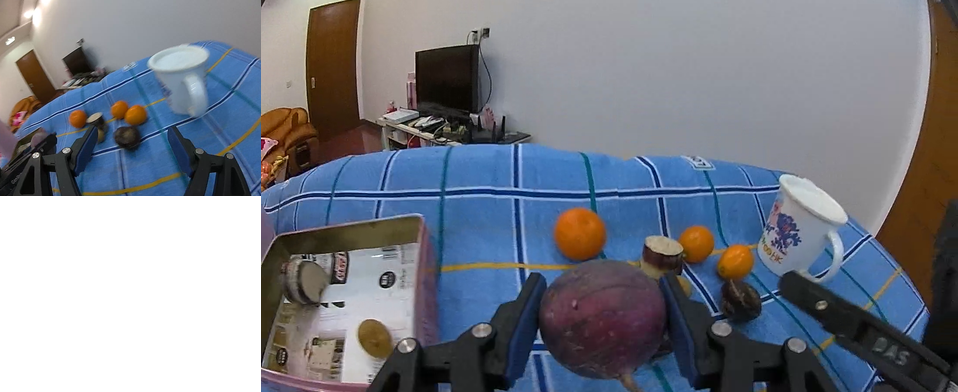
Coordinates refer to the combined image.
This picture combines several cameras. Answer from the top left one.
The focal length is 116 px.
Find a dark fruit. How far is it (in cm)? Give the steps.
Pixel: (127, 137)
Edges: (114, 139), (141, 137)
Size in pixels = √((141 - 114)² + (139 - 137)²) = 27 px
True size ≈ 4.2 cm
Distance = focal length × true size / size in pixels = 116 × 4.2 / 27 = 18.0 cm
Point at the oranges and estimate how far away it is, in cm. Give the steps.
Pixel: (135, 114)
Edges: (124, 120), (145, 110)
Size in pixels = √((145 - 124)² + (120 - 110)²) = 23 px
True size ≈ 4.4 cm
Distance = focal length × true size / size in pixels = 116 × 4.4 / 23 = 22.2 cm
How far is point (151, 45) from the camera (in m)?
1.110
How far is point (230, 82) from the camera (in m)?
0.163
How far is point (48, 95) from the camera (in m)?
3.537
